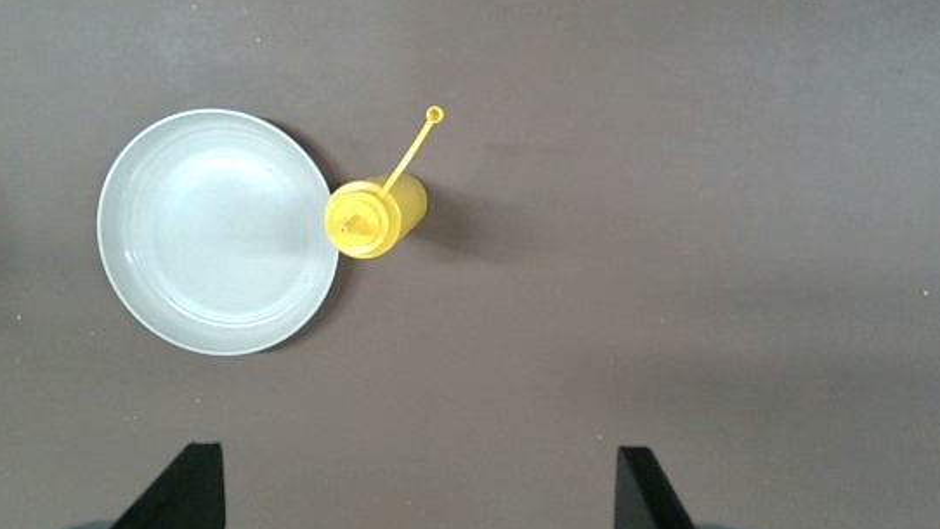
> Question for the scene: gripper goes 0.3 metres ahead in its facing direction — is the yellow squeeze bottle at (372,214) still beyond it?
no
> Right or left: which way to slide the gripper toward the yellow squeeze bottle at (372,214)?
left
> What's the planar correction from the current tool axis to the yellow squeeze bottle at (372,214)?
0.045 metres left and 0.035 metres up
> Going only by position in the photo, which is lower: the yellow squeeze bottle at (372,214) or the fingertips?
the fingertips
